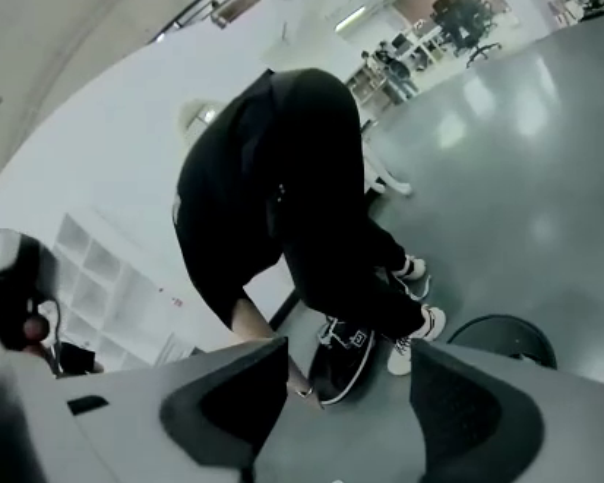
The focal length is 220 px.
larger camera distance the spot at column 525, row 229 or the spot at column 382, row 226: The spot at column 382, row 226.
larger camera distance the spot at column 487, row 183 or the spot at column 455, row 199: The spot at column 455, row 199.
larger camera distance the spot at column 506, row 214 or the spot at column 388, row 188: The spot at column 388, row 188.
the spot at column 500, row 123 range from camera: 89.5 centimetres.
